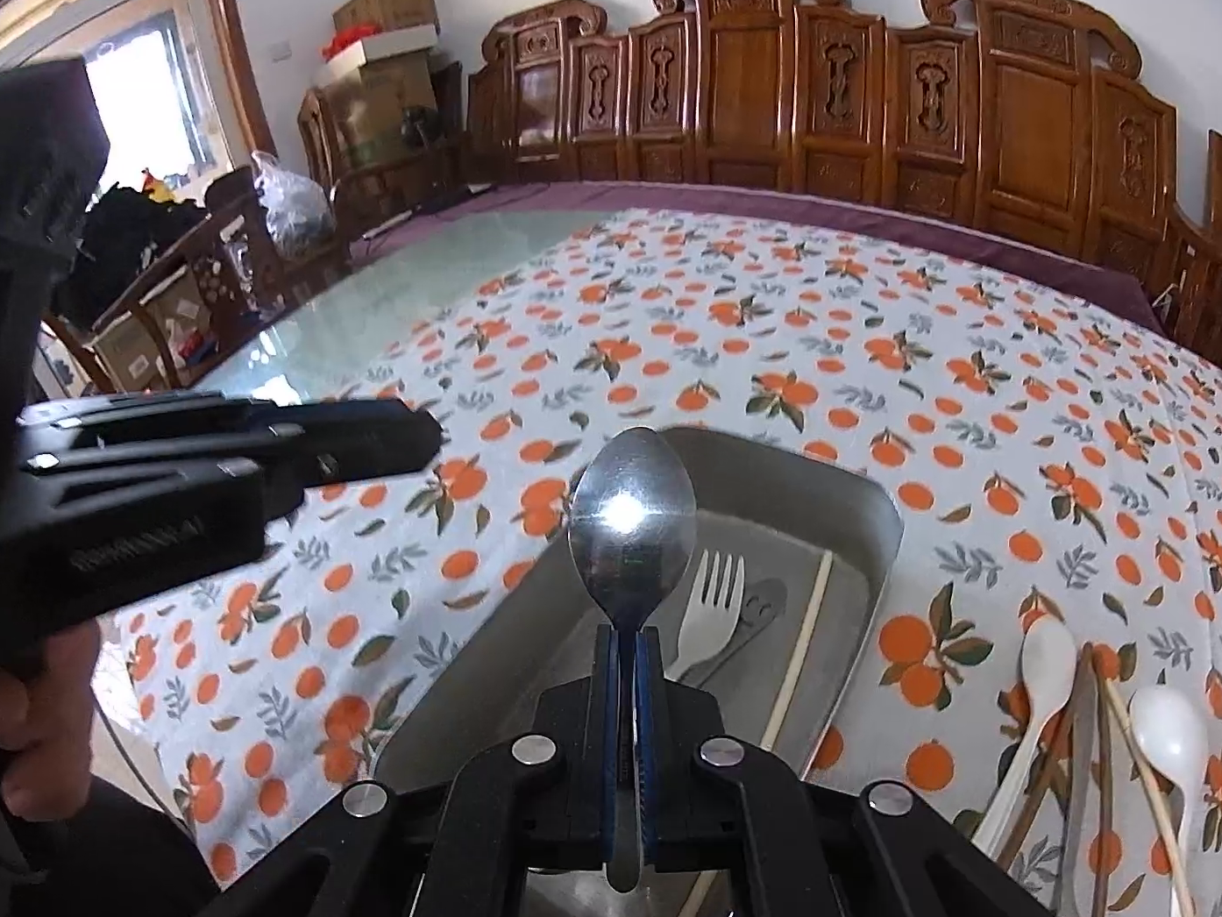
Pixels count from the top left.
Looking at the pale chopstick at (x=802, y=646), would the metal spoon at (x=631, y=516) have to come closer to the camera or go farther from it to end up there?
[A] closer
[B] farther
[B] farther

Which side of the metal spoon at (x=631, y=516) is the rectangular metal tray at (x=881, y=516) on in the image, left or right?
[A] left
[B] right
[B] right

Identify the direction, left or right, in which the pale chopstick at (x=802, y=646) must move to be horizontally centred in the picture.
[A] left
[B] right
[A] left

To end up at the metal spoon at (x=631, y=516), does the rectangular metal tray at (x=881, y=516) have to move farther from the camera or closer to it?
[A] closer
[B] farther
[A] closer

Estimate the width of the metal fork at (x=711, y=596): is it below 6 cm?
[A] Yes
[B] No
[A] Yes

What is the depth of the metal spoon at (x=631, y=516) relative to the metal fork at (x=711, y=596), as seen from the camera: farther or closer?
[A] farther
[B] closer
[B] closer

